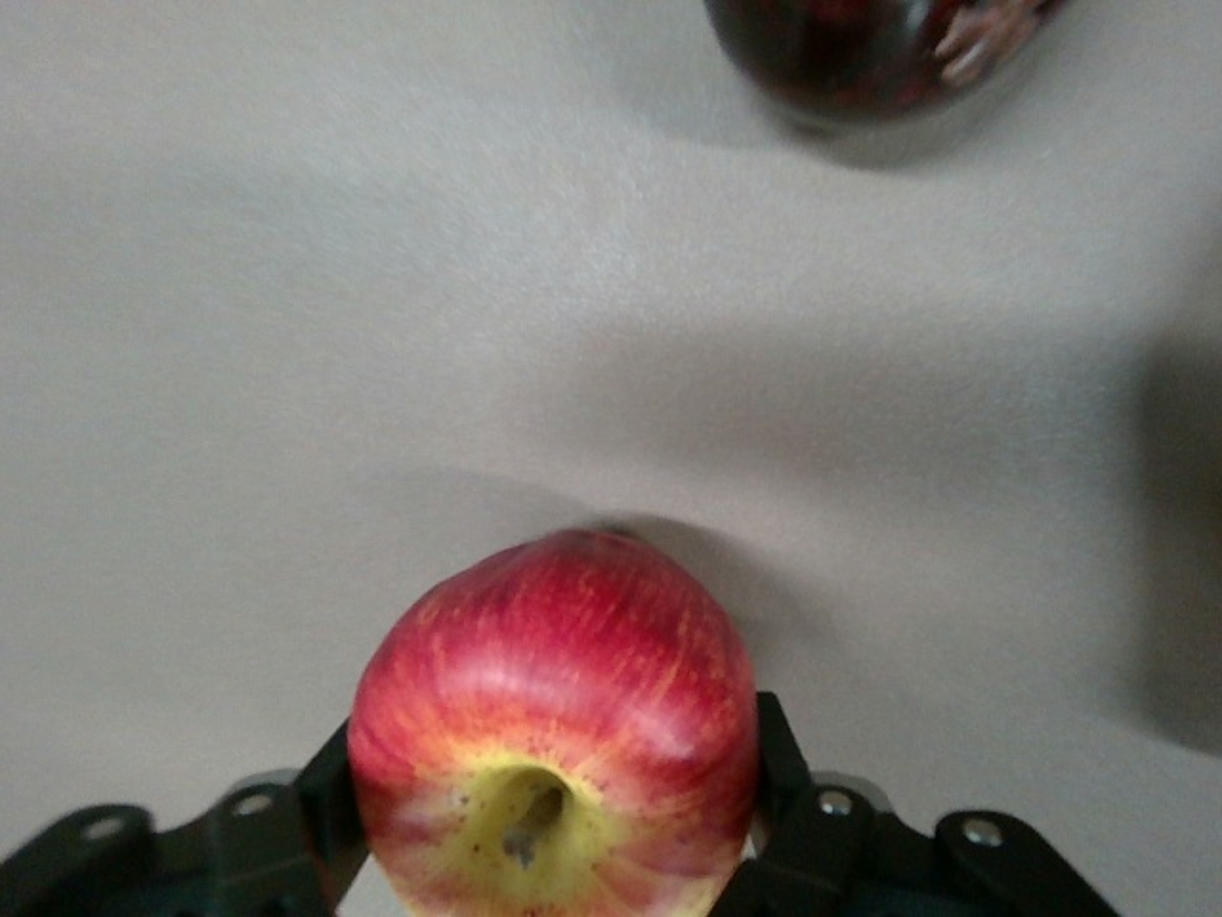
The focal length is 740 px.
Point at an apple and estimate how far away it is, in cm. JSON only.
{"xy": [554, 753], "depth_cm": 10.7}
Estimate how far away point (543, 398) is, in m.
0.165
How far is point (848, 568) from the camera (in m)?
0.159
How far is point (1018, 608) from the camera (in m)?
0.154
